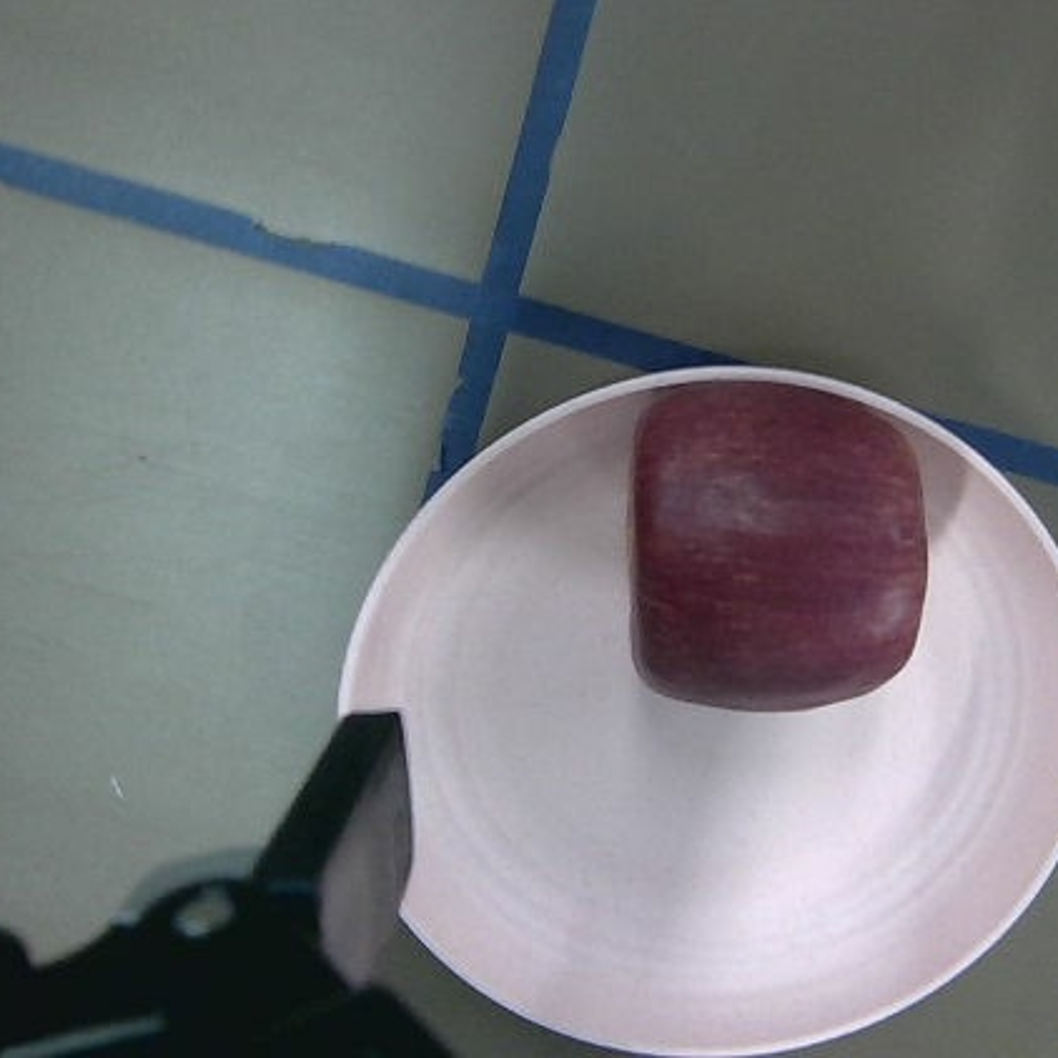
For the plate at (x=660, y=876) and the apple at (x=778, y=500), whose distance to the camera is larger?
The plate
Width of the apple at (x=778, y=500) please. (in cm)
6.1 cm
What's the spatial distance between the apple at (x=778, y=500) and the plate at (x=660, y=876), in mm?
153 mm
